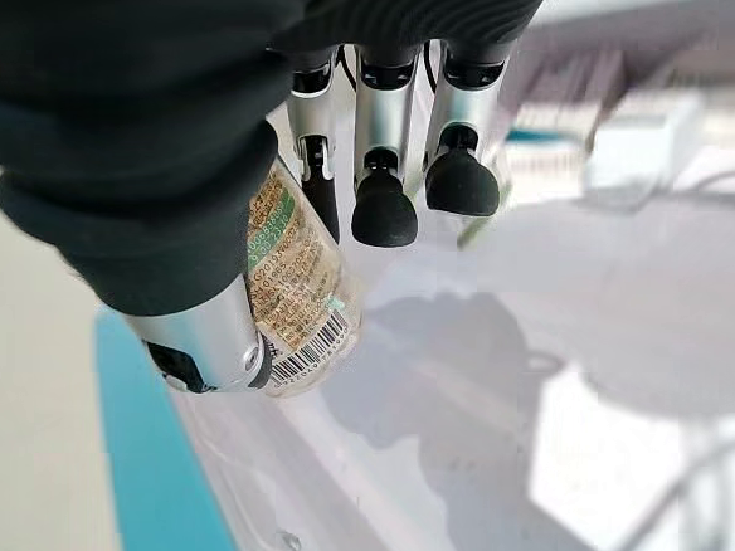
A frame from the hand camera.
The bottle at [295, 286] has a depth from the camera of 86mm.
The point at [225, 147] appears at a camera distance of 44mm.
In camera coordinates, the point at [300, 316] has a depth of 89mm.
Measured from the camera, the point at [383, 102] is 96mm away.
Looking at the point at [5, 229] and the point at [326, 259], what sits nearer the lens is the point at [326, 259].
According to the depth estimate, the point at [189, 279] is 51mm from the camera.
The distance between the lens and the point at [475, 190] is 100mm.
